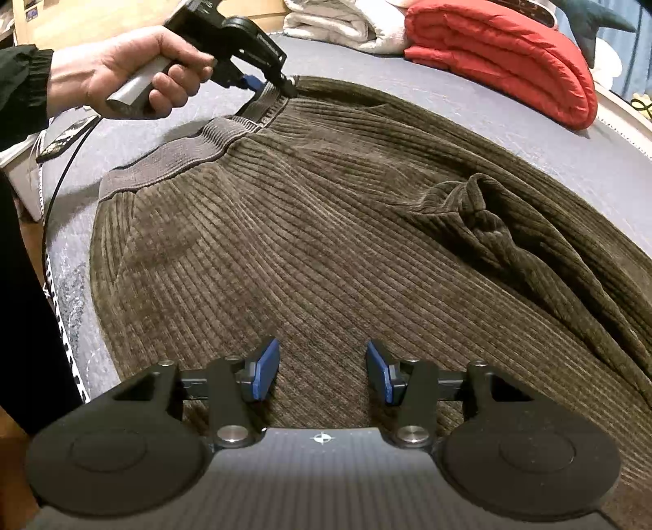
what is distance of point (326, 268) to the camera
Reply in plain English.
Roughly 20.1 cm.

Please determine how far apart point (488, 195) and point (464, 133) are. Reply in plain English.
Close to 9.9 cm.

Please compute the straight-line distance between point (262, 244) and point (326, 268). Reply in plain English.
It comes to 4.9 cm.

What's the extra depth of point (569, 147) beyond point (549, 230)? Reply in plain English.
That's about 27.1 cm.

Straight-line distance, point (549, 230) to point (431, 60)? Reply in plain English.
It comes to 77.7 cm.

